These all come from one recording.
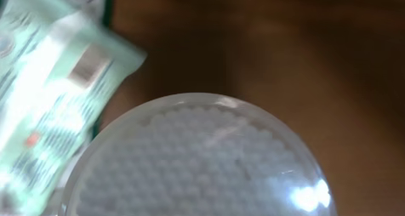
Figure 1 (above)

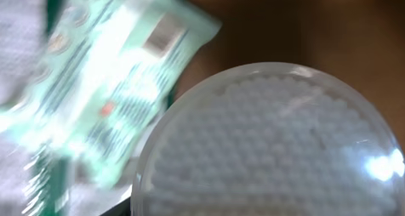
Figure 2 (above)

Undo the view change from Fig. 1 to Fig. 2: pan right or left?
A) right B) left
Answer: A
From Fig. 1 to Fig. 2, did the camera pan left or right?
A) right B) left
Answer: B
